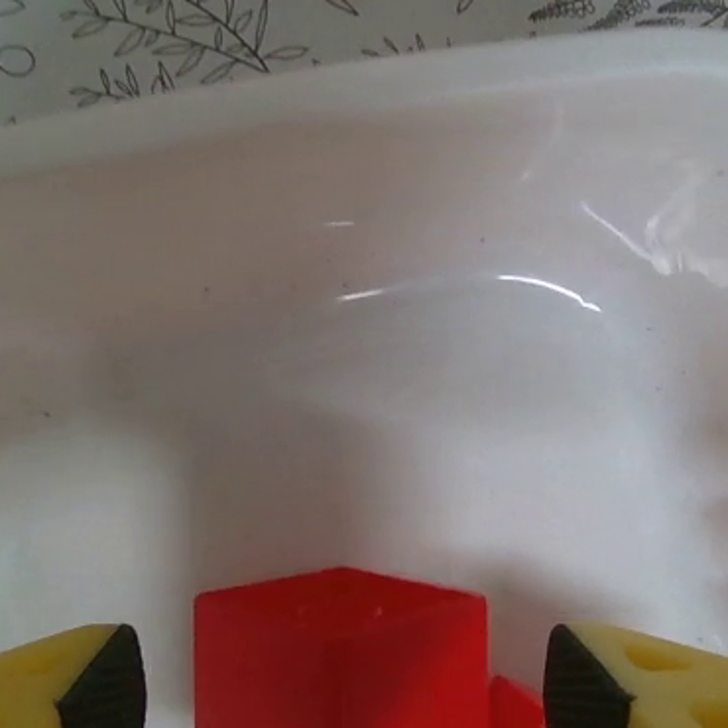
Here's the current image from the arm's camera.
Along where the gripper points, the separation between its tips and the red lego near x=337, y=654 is 0.6 centimeters.
